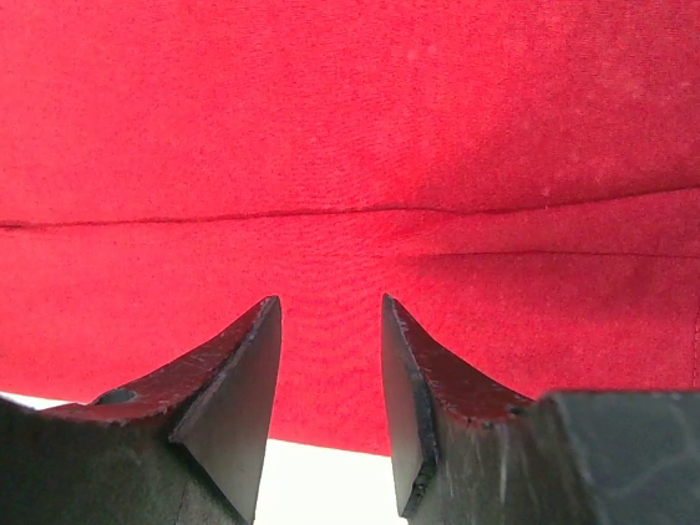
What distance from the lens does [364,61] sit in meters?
0.173

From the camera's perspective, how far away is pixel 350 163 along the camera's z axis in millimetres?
188

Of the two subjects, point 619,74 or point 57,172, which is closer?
point 619,74

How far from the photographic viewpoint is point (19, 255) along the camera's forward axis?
266 millimetres

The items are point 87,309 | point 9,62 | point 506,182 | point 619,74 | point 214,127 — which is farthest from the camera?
point 87,309

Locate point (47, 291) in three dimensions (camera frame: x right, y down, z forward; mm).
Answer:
(-167, 16, 268)

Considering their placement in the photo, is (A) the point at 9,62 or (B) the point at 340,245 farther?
(A) the point at 9,62

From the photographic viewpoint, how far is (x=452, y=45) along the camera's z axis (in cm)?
16.2

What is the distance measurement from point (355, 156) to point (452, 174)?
3.7cm

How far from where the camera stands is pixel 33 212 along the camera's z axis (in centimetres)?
25.2

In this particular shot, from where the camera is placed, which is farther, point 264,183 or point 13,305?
point 13,305

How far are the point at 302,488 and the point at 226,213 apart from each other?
147 millimetres

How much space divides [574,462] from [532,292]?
0.525 ft

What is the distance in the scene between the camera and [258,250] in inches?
8.46

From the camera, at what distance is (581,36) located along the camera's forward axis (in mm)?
150

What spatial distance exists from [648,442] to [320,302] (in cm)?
18.4

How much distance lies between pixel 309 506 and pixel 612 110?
22.9 centimetres

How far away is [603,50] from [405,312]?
0.104 meters

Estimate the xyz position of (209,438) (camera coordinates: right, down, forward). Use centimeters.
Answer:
(-2.2, 2.8, 7.7)

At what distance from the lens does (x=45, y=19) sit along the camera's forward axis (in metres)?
0.210

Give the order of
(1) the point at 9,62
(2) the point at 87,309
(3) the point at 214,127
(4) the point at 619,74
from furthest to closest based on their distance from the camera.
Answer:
(2) the point at 87,309
(1) the point at 9,62
(3) the point at 214,127
(4) the point at 619,74

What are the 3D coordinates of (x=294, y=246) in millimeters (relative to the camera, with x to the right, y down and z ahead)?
(-24, -7, 209)

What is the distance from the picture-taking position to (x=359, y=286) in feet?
0.672
